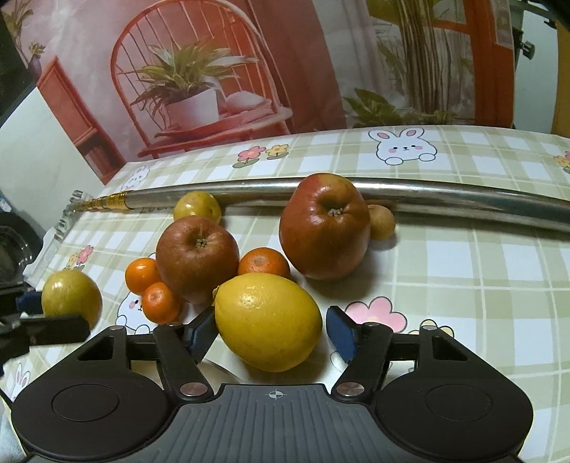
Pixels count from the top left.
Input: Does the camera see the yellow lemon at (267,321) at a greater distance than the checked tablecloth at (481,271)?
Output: No.
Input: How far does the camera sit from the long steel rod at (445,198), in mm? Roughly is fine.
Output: Looks like 178 mm.
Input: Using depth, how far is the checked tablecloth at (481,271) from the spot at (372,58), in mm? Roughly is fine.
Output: 452 mm or so.
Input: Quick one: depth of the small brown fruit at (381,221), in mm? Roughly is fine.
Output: About 189 mm from the camera.
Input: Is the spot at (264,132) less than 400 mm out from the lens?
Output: No.
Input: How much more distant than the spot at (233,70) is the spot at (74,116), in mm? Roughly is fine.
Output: 148 mm, approximately.
